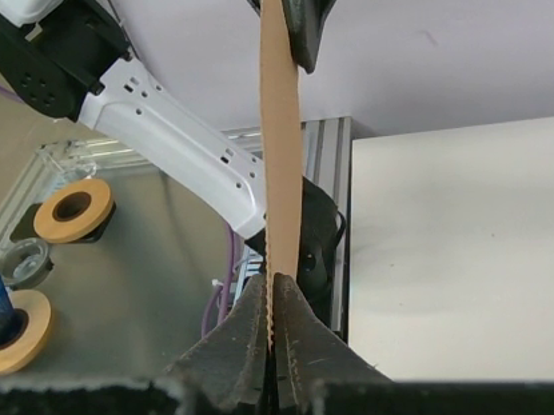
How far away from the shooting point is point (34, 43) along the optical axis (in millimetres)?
420

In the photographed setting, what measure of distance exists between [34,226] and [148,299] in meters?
0.243

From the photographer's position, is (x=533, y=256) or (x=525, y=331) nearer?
(x=525, y=331)

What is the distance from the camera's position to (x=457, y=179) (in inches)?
26.42

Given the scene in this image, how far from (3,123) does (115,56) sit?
106.0cm

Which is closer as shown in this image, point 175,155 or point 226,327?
point 226,327

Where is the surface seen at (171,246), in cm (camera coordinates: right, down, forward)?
(-14.3, 5.3, 71.0)

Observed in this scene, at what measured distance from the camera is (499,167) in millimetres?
665

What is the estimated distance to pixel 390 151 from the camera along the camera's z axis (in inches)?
29.04

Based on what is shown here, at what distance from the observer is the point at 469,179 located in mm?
666

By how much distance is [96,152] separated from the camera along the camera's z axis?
0.909 metres

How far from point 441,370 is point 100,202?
20.40 inches

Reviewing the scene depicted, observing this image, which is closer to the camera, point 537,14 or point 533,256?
point 533,256

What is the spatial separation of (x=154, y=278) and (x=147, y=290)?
0.061 feet

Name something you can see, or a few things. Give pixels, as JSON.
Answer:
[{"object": "filter", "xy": [271, 142]}]

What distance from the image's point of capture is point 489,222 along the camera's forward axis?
61.1cm

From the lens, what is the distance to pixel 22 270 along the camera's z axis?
28.90 inches

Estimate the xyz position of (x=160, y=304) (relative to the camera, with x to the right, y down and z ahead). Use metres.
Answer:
(-0.144, 0.121, 0.643)
